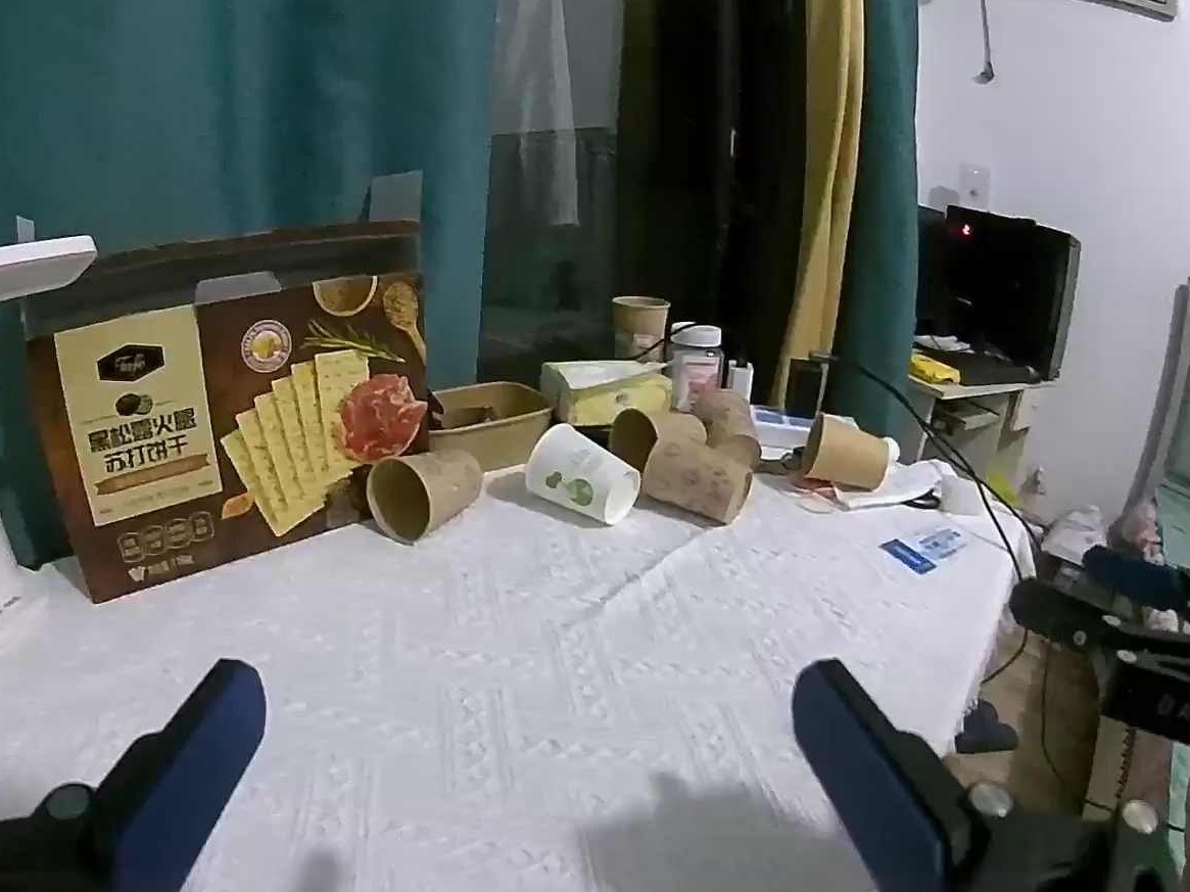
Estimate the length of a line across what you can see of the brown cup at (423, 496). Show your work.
Actual size ≈ 9.9 cm
Opposite edges: (370, 506), (482, 486)
Size in the image = √((482 - 370)² + (506 - 486)²) = 114 px
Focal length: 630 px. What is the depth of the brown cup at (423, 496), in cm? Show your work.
Depth = focal length × actual size / size in the image = 630 × 9.9 / 114 = 54.7 cm
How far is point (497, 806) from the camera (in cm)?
28.9
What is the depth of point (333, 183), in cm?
54.4
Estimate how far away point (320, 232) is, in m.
0.442
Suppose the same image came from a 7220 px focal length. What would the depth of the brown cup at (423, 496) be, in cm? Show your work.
Depth = focal length × actual size / size in the image = 7220 × 9.9 / 114 = 627.0 cm
